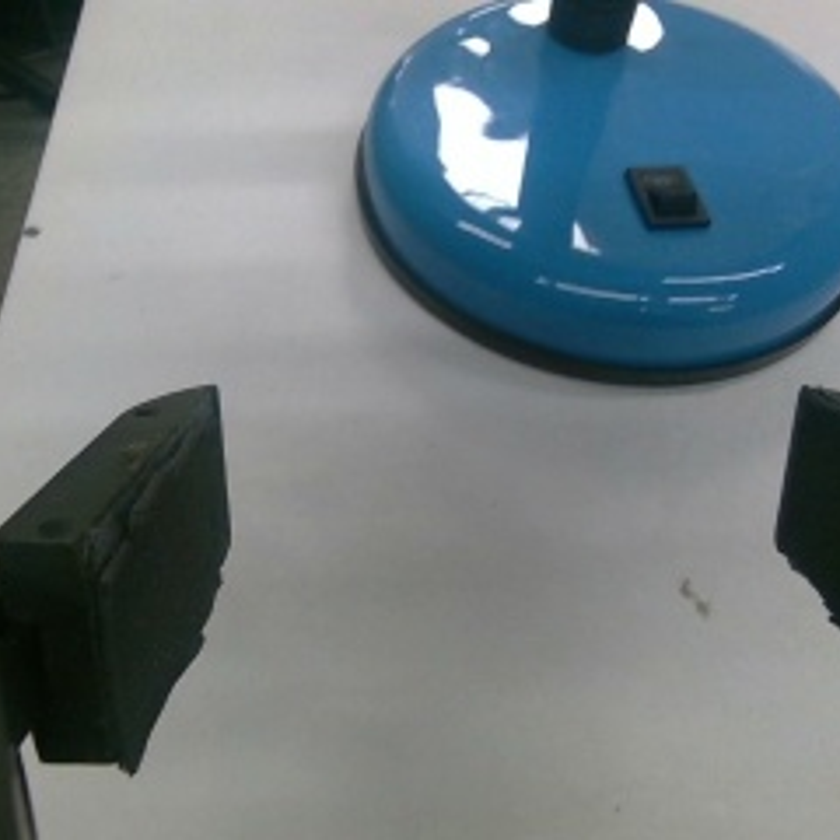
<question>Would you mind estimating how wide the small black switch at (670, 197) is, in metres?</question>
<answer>0.014 metres</answer>
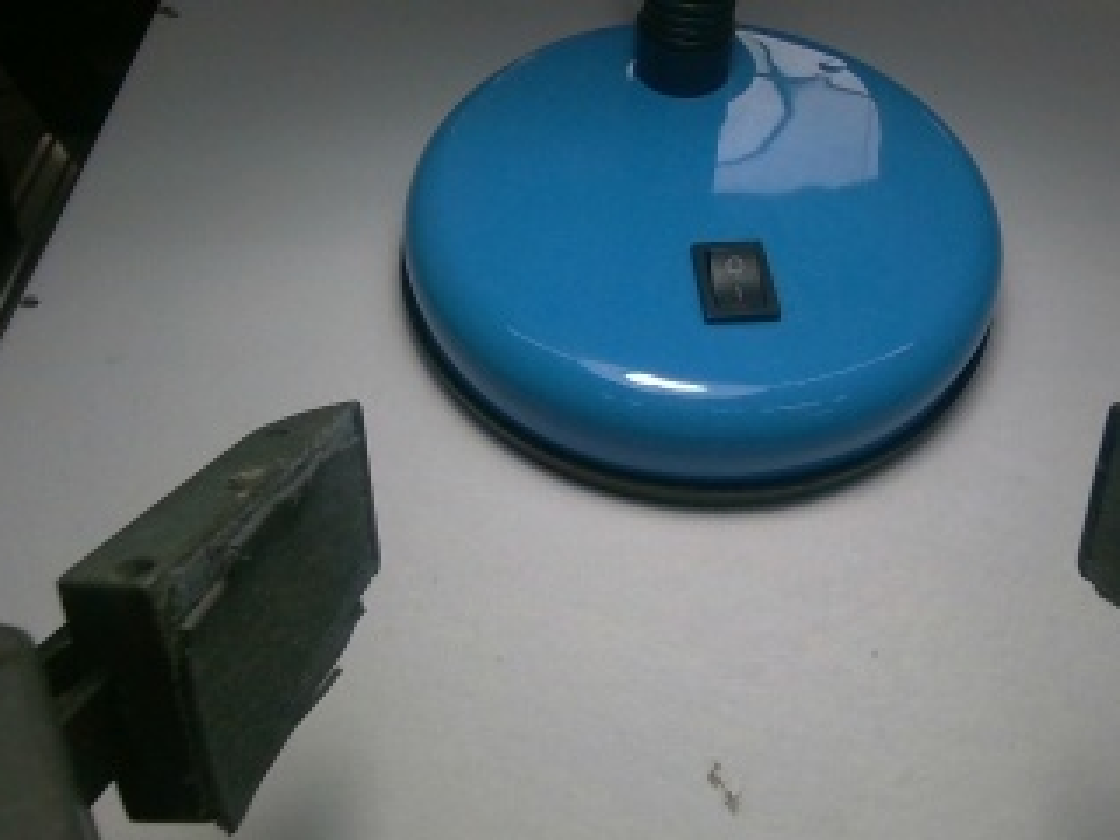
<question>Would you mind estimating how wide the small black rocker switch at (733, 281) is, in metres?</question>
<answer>0.014 metres</answer>
